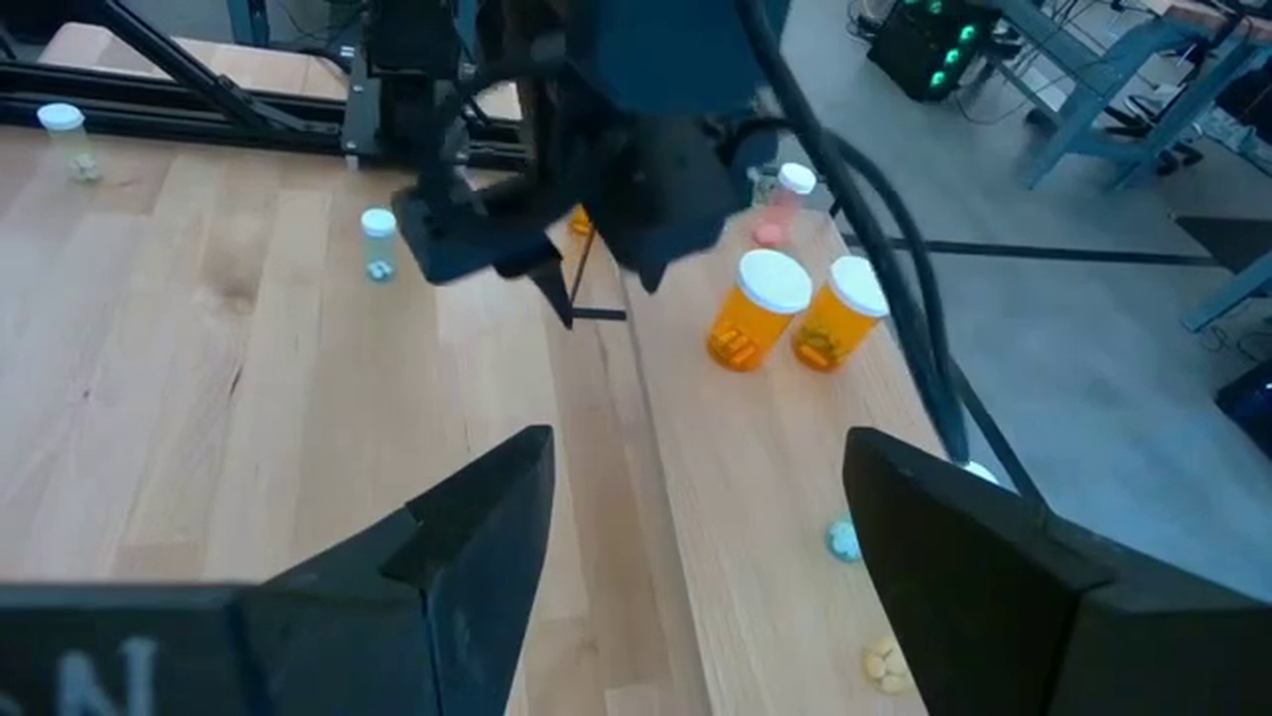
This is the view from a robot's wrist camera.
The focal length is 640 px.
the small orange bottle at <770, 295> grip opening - 4 cm
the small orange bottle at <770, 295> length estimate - 8 cm
